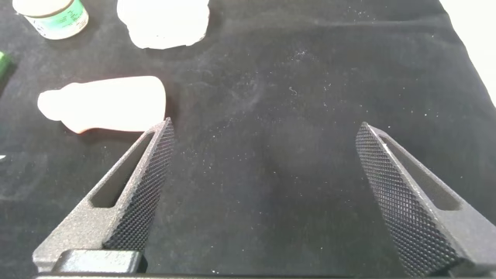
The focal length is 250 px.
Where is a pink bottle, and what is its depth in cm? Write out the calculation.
Position in the image: (105, 103)
Edge pixels: (38, 107), (166, 102)
Size in pixels = sqrt((166 - 38)^2 + (107 - 102)^2) = 128 px
Real size ≈ 12.6 cm
Distance = focal length * real size / size in pixels = 250 * 12.6 / 128 = 24.6 cm
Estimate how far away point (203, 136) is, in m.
0.241
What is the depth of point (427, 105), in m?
0.253
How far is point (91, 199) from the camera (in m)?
0.084
